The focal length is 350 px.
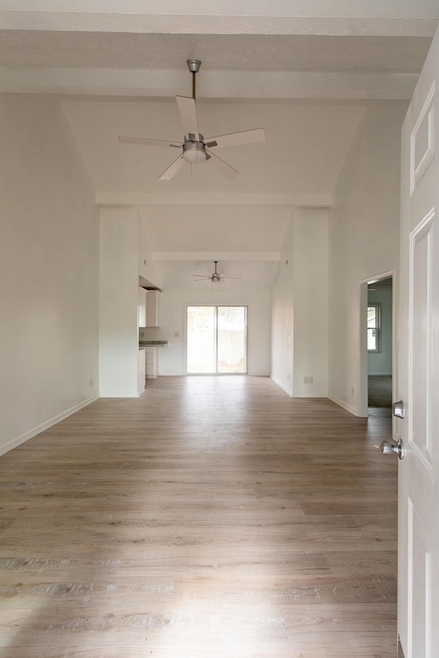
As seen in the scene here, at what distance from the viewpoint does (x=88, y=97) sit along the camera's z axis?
3.92m

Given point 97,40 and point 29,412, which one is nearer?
point 97,40

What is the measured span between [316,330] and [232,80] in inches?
174

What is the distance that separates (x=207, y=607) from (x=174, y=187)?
17.6 feet

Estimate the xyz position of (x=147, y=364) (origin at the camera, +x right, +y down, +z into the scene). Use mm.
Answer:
(-1795, 880, 8865)

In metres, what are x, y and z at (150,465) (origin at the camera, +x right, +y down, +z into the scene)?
(-0.61, 1.20, 3.11)

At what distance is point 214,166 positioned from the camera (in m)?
3.38

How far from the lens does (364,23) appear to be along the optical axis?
161 centimetres

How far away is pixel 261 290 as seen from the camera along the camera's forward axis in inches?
378

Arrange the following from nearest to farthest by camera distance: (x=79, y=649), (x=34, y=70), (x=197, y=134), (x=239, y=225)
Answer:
(x=79, y=649) → (x=34, y=70) → (x=197, y=134) → (x=239, y=225)

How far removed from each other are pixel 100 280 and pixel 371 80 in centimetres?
487

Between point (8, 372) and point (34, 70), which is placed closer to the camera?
point (34, 70)

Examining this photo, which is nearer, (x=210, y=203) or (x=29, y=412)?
(x=29, y=412)

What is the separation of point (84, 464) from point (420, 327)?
305 cm

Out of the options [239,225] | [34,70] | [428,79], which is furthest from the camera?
[239,225]

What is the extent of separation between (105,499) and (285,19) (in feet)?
9.75

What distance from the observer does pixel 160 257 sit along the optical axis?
25.6 feet

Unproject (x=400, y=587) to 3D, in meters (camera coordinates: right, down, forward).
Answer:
(0.57, 0.81, 1.11)

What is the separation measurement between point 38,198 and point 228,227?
3735 millimetres

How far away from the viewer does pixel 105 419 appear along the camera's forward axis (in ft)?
15.4

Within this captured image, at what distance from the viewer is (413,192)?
103cm

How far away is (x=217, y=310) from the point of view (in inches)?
381

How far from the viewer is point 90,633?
4.57 feet
